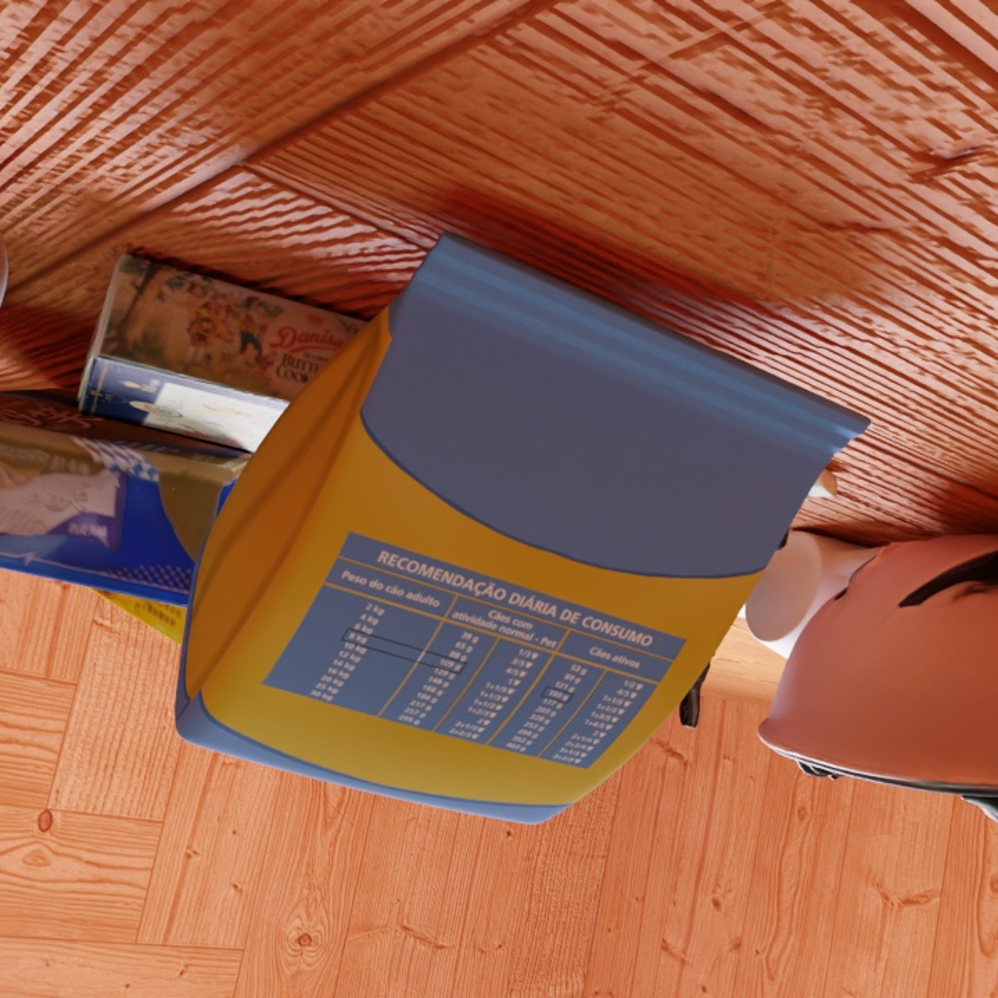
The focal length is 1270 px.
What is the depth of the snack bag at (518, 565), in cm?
43.0
